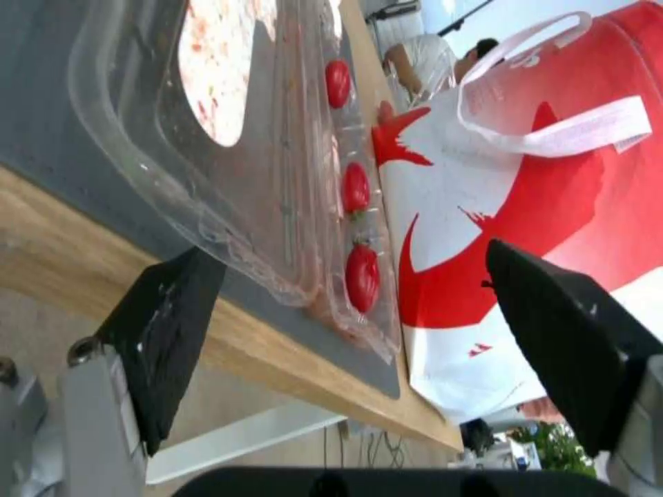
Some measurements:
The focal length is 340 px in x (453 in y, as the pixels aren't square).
Question: From the viewpoint of this shot, is the point at (351, 406) under 0.6 meters away? (yes/no)
Answer: yes

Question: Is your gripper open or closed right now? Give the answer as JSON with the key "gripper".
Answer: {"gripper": "open"}

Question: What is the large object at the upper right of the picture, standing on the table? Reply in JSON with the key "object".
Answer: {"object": "red and white bag"}

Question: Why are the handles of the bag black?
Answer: The bag's handles are actually white, not black.

